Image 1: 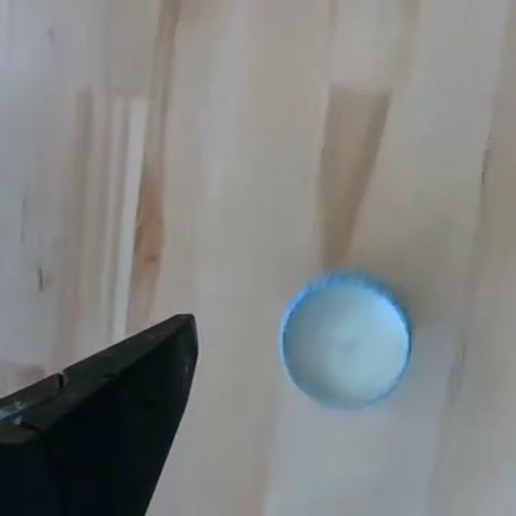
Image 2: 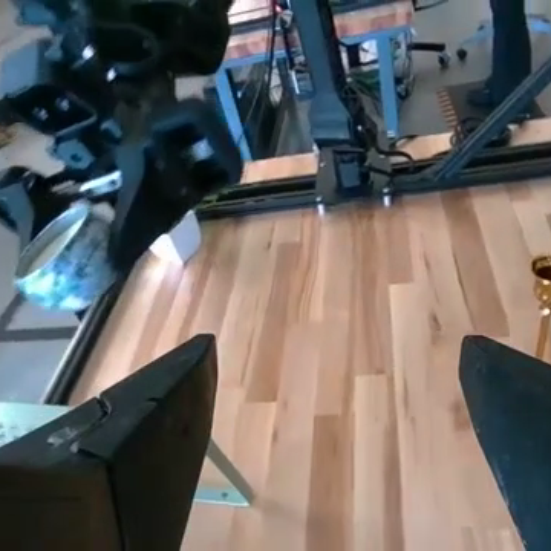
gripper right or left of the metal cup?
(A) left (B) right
(B)
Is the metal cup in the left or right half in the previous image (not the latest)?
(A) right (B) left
(A)
